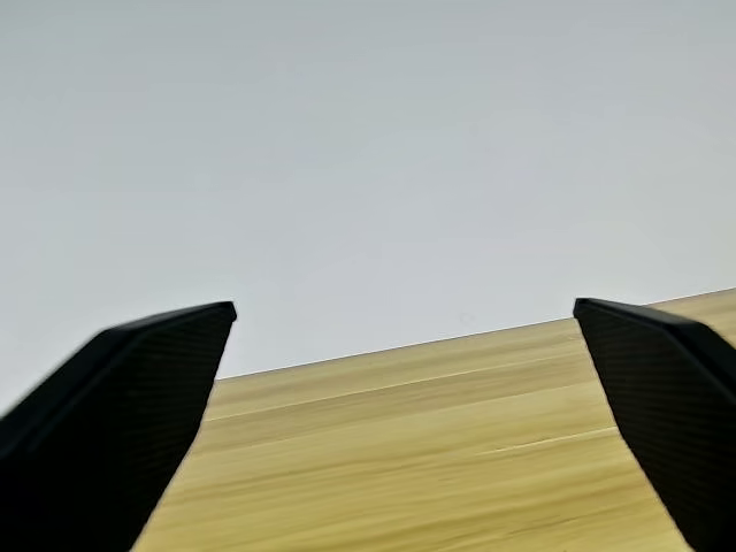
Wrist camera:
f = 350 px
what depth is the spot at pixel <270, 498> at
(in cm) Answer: 34.4 cm
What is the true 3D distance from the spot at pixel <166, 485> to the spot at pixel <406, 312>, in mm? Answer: 618 mm
